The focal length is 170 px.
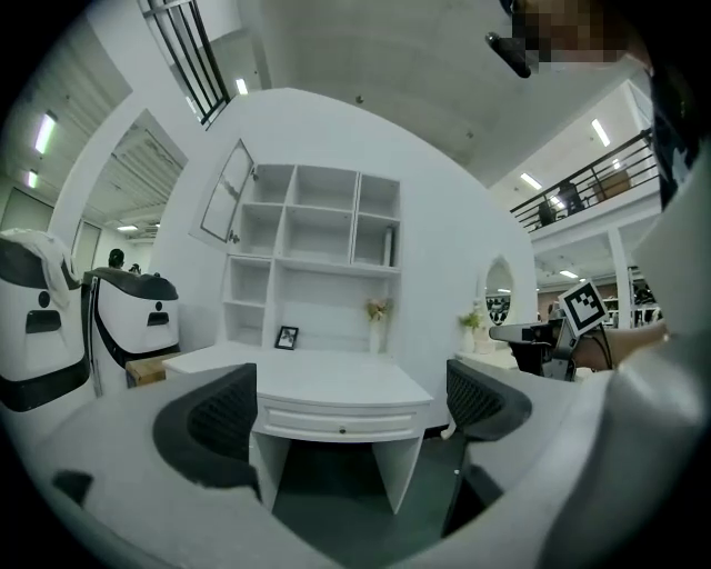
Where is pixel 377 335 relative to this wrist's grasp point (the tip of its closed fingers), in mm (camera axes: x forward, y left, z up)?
(906, -125, -268)

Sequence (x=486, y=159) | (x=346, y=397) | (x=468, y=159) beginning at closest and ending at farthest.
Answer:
(x=346, y=397) < (x=486, y=159) < (x=468, y=159)

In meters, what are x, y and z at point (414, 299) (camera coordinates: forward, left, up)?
(1.165, -0.425, -0.114)

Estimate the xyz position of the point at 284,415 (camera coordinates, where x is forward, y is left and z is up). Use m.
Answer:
(0.428, 0.224, -0.416)

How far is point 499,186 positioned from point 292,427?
6.675 m

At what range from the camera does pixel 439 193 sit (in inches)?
52.35

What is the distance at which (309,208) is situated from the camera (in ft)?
2.963

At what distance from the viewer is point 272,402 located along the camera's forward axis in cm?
42.8

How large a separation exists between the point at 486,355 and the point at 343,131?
7.600 ft

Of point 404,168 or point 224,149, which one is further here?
point 404,168

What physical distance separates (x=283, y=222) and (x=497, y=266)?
1.809 meters

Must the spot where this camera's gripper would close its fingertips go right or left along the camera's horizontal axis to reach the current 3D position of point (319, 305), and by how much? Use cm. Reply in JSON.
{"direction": "left", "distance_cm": 24.8}

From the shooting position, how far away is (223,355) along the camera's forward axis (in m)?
0.636

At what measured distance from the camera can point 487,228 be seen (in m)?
1.373

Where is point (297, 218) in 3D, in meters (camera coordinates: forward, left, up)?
(1.021, 0.382, 0.427)

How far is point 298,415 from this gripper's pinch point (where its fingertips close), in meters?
0.520

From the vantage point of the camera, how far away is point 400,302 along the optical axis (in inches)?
35.86

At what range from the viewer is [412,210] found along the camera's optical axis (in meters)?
1.256

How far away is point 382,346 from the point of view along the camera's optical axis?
1.030 m

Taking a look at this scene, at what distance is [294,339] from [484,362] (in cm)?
123.2

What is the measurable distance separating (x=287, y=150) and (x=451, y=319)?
6.533 ft

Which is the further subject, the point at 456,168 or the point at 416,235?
the point at 456,168

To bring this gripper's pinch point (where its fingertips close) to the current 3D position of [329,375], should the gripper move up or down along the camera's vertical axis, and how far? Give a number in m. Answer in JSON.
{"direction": "down", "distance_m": 0.333}

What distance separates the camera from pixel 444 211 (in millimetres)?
1307

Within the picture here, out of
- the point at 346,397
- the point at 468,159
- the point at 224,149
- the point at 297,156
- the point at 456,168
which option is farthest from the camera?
the point at 468,159

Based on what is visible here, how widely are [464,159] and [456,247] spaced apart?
5.466 metres
